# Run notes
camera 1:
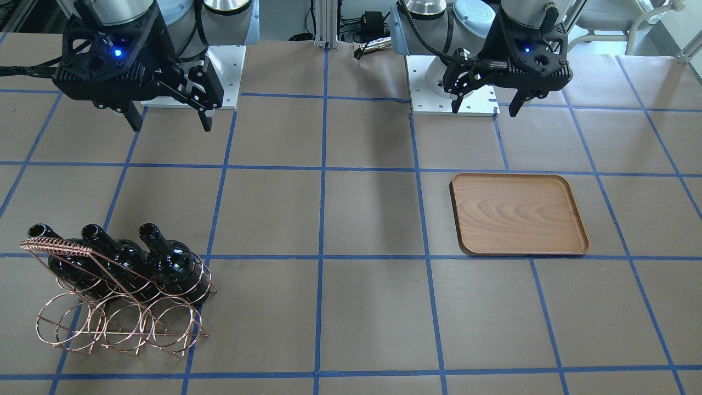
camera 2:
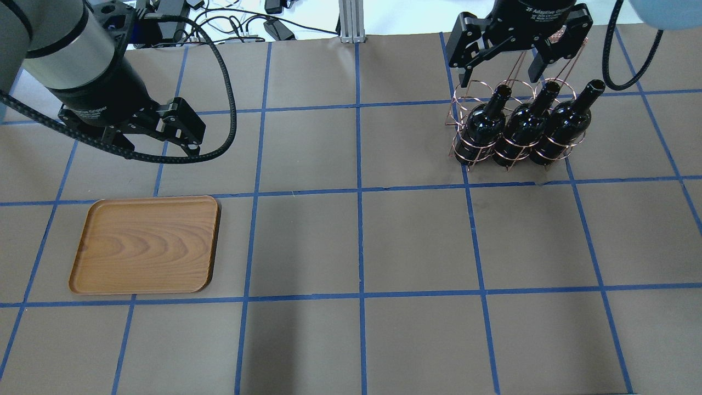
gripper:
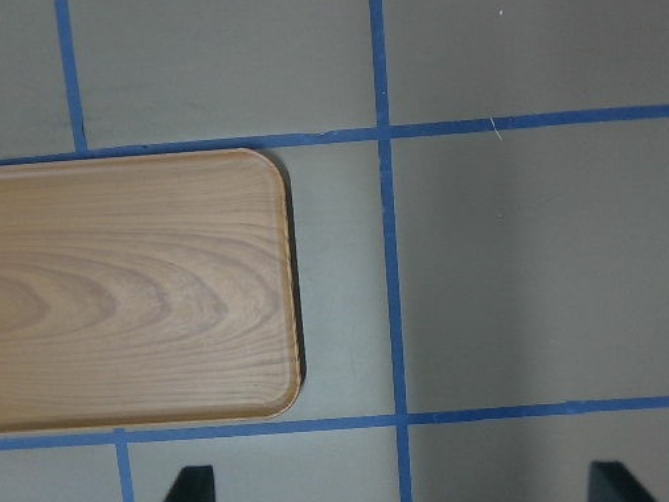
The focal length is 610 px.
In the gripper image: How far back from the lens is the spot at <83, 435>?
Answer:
525mm
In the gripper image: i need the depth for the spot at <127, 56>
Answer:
480mm
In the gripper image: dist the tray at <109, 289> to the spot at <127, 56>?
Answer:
186mm
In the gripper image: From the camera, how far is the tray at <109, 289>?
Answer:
505mm
